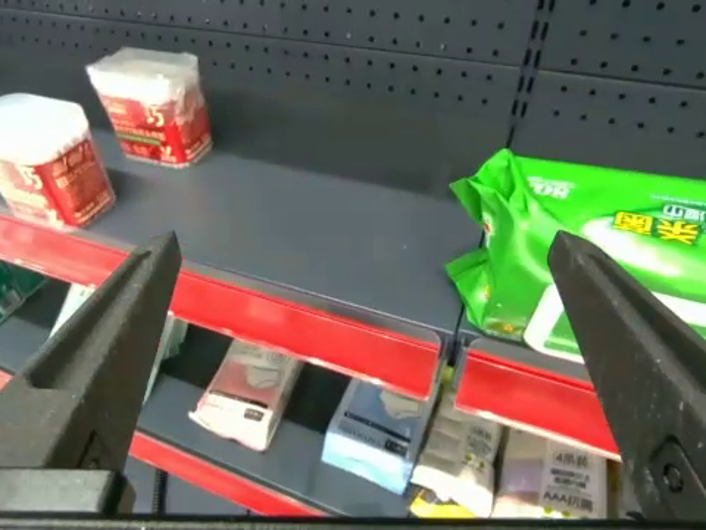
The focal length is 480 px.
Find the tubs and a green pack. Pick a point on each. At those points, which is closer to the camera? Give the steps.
Tubs: pixel (41, 155), depth ≈ 33.7 cm
Green pack: pixel (652, 258), depth ≈ 20.3 cm
Depths: 20.3 < 33.7
Closer: green pack
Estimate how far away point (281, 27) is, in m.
0.525
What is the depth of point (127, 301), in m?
0.103
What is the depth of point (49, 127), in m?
0.346
